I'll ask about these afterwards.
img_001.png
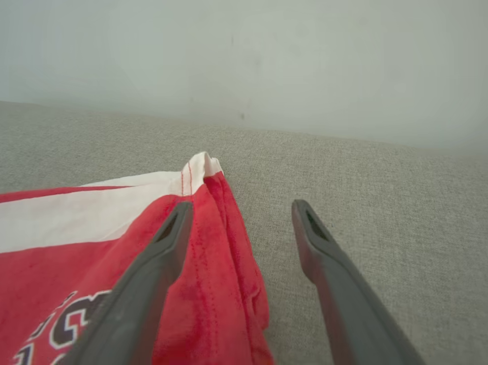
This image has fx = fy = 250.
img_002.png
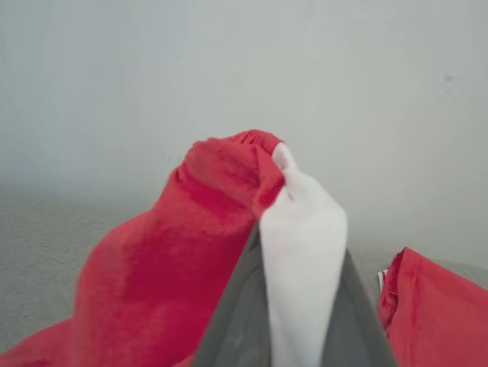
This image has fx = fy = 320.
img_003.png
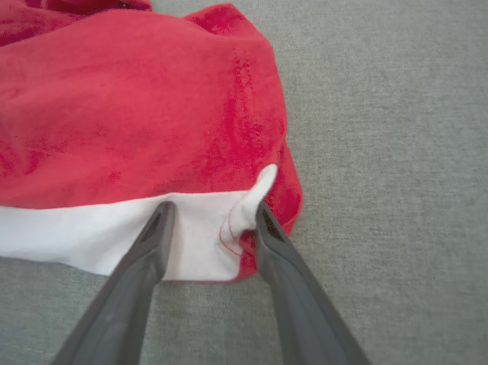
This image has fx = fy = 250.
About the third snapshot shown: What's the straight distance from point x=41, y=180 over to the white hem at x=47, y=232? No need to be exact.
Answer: roughly 1 inch
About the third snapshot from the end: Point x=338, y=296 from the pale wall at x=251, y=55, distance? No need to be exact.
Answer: roughly 13 inches
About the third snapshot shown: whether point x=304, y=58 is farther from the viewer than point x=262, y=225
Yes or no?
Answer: yes
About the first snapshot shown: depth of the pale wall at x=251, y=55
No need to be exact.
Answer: roughly 13 inches
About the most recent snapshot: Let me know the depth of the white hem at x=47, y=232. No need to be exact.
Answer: roughly 4 inches
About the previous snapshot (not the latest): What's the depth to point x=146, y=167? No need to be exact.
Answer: roughly 22 inches
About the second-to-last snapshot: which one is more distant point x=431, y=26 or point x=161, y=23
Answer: point x=161, y=23
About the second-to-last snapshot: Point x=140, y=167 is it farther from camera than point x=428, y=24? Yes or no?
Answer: yes
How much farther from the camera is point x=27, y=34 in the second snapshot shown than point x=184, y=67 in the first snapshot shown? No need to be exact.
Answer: 4 inches
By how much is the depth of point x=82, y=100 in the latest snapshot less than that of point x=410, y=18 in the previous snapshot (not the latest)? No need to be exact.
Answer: 10 inches
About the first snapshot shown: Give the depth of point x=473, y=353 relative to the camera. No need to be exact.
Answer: roughly 5 inches
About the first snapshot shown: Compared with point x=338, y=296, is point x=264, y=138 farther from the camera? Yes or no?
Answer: yes
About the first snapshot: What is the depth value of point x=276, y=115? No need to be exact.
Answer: roughly 15 inches
